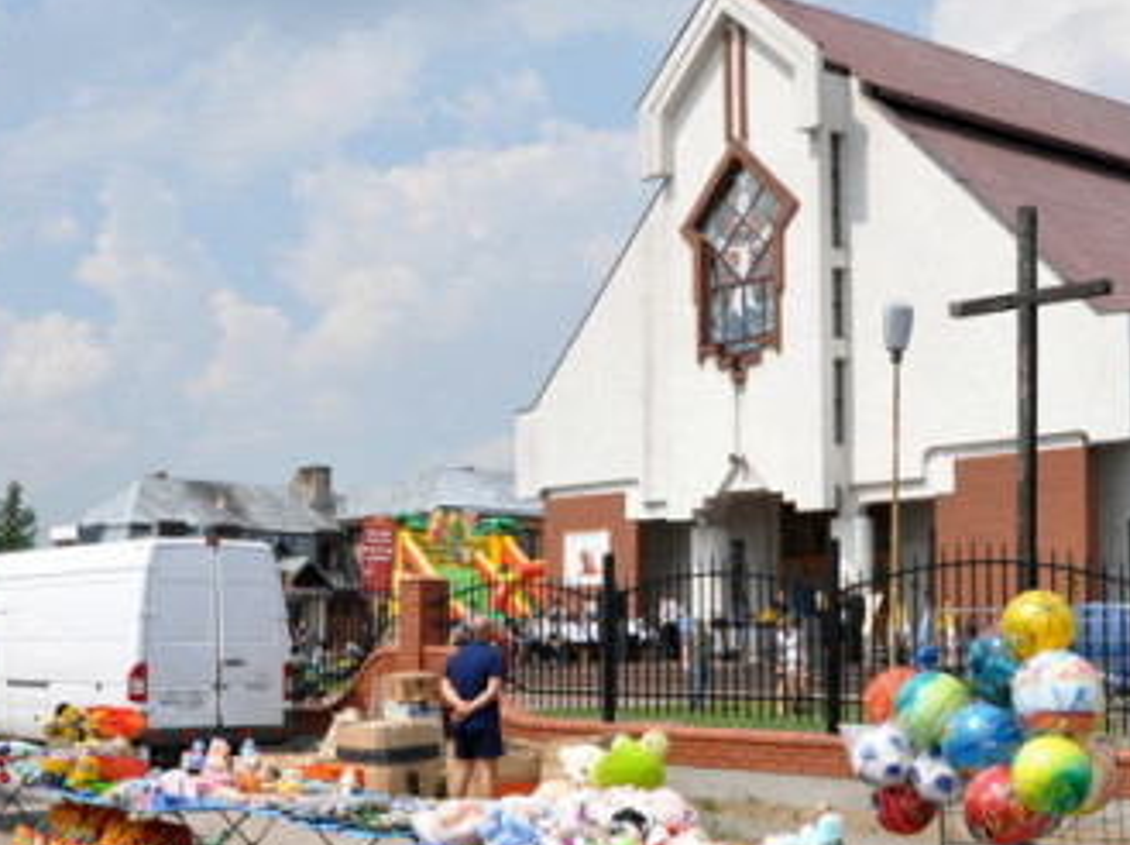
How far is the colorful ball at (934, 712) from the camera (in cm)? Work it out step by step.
Edges: (956, 677), (907, 739)
Real span ≈ 29.4 cm
Apparent span = √((956 - 907)² + (739 - 677)²) = 79 px
Focal length ≈ 1620 px
Depth = focal length × real span / apparent span = 1620 × 29.4 / 79 = 602.9 cm
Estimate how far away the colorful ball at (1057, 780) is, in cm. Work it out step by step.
Edges: (1010, 774), (1093, 774)
Real span ≈ 28.5 cm
Apparent span = 1093 - 1010 = 83 px
Depth = focal length × real span / apparent span = 1620 × 28.5 / 83 = 556.3 cm
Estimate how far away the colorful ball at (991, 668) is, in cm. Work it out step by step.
Edges: (996, 628), (996, 704)
Real span ≈ 28.3 cm
Apparent span = 704 - 628 = 76 px
Depth = focal length × real span / apparent span = 1620 × 28.3 / 76 = 603.2 cm
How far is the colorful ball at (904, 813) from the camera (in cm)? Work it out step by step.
Edges: (872, 808), (938, 808)
Real span ≈ 25.0 cm
Apparent span = 938 - 872 = 66 px
Depth = focal length × real span / apparent span = 1620 × 25.0 / 66 = 613.6 cm
